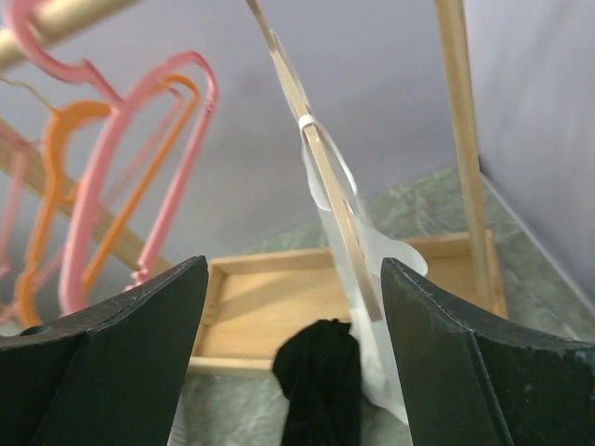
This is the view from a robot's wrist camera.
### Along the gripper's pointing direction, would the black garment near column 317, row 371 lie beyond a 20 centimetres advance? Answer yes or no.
No.

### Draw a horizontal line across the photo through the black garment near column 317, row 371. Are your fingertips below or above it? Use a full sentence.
The fingertips appear above the black garment near column 317, row 371 in the photo.

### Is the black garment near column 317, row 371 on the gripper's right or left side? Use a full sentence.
Compared with the jaws, the black garment near column 317, row 371 is off to the right.

